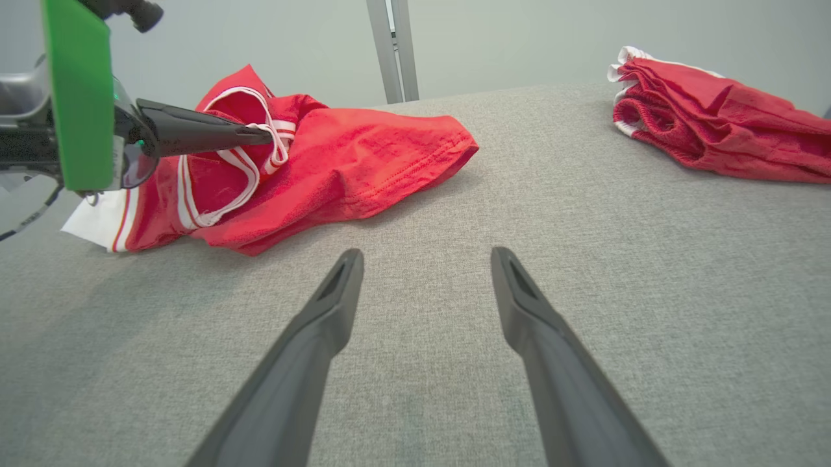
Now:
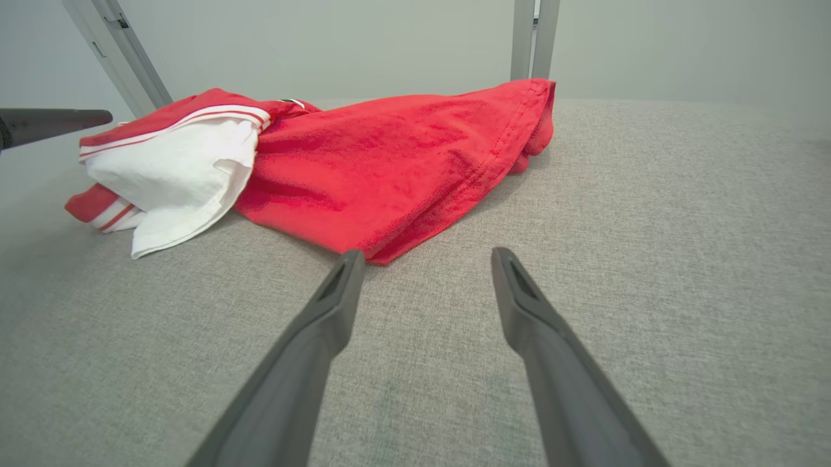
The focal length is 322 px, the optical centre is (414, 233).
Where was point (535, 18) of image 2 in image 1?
[392, 31]
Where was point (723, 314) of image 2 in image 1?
[495, 239]
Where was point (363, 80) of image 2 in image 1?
hidden
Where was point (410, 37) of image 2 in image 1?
[283, 61]
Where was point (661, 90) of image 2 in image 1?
[510, 80]
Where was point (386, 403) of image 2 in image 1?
[248, 365]
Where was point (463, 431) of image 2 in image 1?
hidden
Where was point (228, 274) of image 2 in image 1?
[106, 303]
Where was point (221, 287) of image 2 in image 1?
[100, 315]
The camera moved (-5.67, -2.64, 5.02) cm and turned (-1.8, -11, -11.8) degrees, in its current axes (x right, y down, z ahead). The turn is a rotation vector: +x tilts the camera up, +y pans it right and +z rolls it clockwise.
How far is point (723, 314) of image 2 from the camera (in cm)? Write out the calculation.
Same point in image 1: (495, 239)
Lens distortion: too large to triangulate
Depth ≈ 14.8 cm
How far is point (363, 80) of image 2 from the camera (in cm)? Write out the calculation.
Same point in image 1: hidden, so can't triangulate
Depth ≈ 73.6 cm
